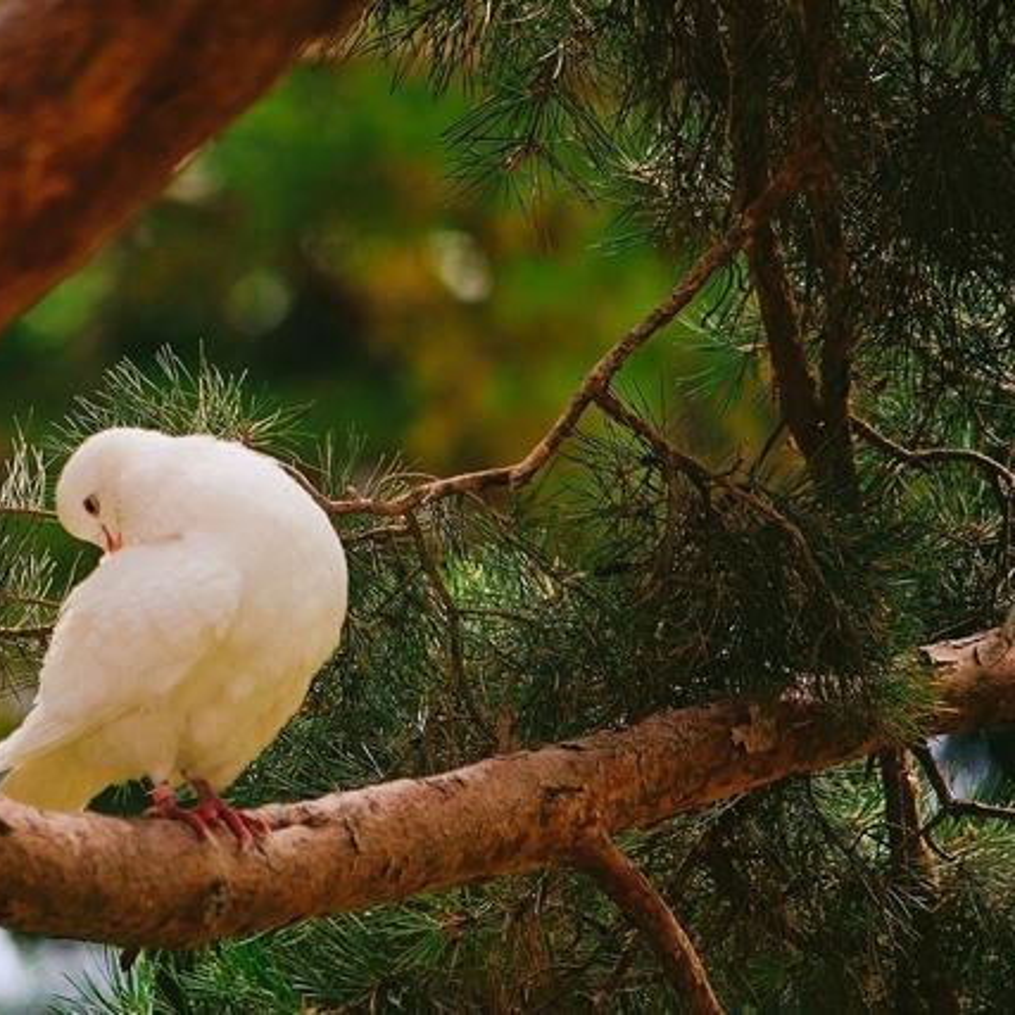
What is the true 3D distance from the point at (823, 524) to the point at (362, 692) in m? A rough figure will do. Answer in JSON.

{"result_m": 0.3}

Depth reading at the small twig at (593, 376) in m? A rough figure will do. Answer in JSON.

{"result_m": 1.7}

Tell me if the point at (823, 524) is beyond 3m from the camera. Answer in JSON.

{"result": false}

